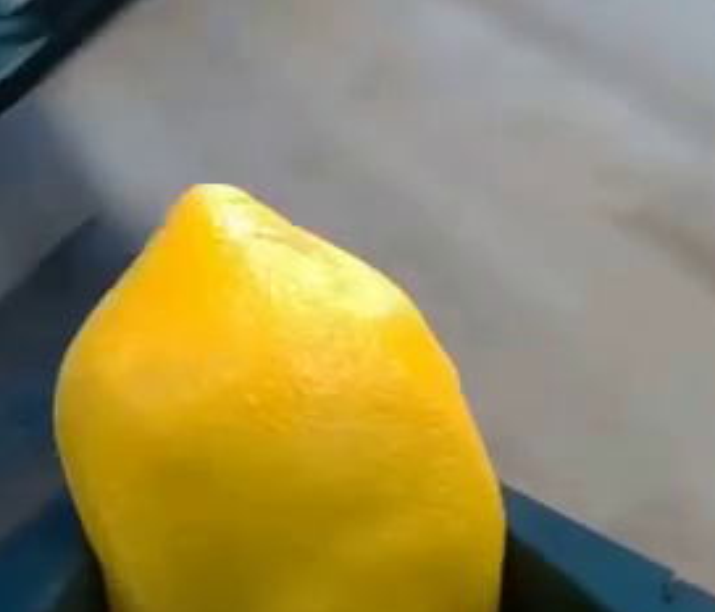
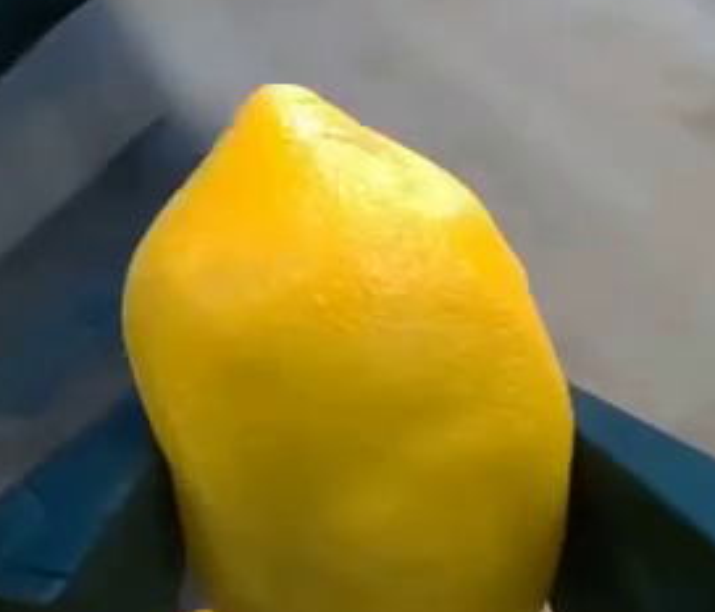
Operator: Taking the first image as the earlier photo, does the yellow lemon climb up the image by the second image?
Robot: yes
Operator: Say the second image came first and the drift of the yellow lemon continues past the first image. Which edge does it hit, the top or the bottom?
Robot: the bottom
